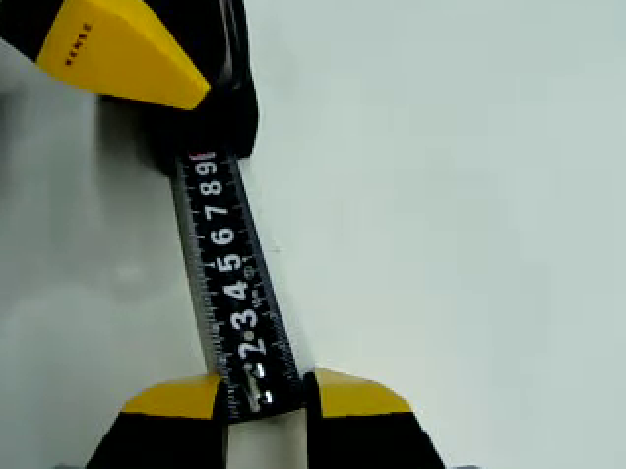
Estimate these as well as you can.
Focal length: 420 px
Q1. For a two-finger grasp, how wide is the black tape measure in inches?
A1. 0.9 inches

